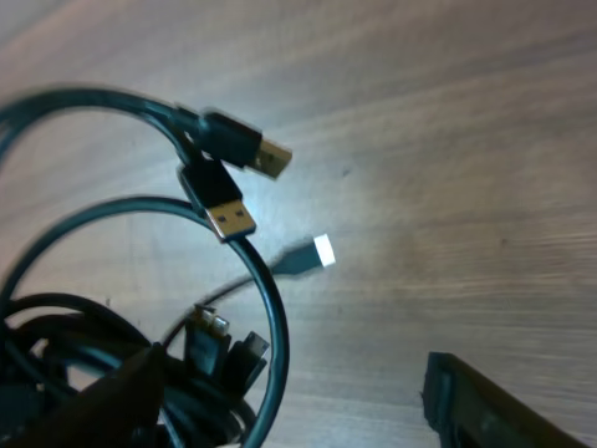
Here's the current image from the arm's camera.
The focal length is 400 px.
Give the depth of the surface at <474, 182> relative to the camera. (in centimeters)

Approximately 28.0 cm.

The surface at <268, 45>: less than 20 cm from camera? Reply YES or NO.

NO.

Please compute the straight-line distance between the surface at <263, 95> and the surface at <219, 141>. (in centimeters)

They're about 24.5 cm apart.

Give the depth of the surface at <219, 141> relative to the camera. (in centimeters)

13.6 cm or so.

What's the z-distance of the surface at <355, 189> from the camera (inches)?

About 12.7 in from the camera.

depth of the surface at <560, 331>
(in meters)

Maybe 0.257 m.

